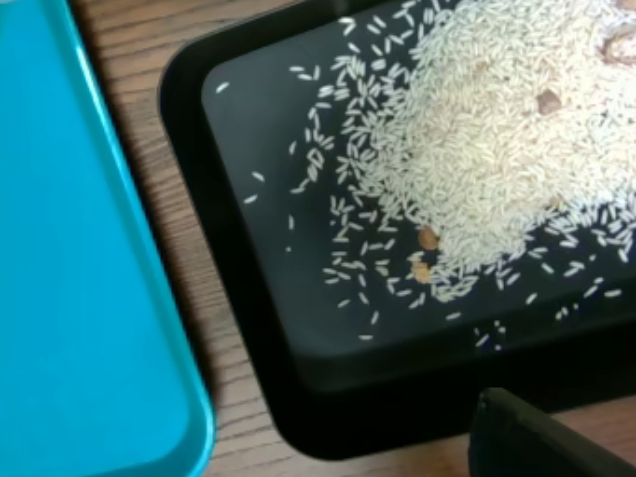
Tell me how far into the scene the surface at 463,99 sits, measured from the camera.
around 26.5cm
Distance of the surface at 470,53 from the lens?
around 26.0cm
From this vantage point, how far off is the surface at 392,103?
around 26.6cm
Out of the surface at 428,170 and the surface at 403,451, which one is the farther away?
the surface at 403,451
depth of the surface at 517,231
around 28.3cm
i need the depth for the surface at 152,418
around 30.8cm
